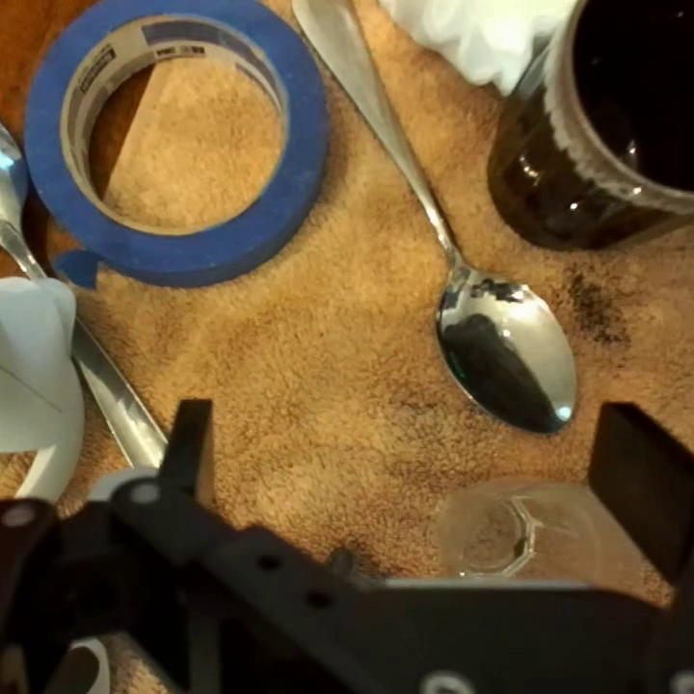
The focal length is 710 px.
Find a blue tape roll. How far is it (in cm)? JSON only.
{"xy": [127, 35], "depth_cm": 26.0}
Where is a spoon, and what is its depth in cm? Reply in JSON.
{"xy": [504, 343], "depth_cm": 25.1}
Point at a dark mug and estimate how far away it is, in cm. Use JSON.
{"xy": [683, 99], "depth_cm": 22.6}
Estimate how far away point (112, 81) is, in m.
0.276
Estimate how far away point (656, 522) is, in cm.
13.4
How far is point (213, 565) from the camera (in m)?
0.090
